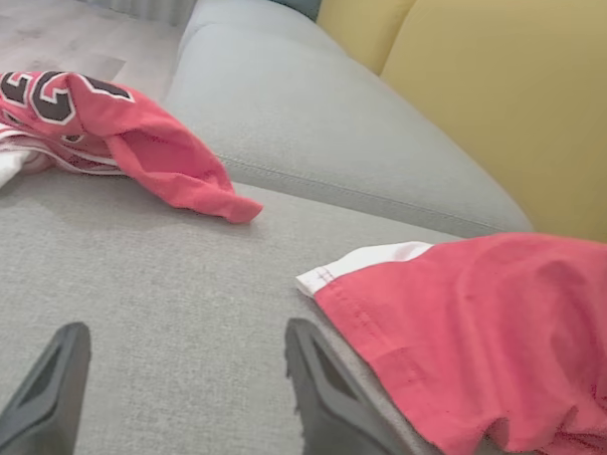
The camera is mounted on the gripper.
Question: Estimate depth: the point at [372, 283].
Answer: The estimated depth of the point at [372, 283] from the camera is 12.1 inches.

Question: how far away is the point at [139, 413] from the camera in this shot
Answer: The range from the camera to the point at [139, 413] is 7.8 inches.

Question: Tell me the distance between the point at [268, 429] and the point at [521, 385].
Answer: The point at [521, 385] lies at a distance from the point at [268, 429] of about 5.1 inches.

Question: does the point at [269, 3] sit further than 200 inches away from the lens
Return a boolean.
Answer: False

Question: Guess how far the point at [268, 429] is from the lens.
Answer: The range from the camera to the point at [268, 429] is 8.5 inches.

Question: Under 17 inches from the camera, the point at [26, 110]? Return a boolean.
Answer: True

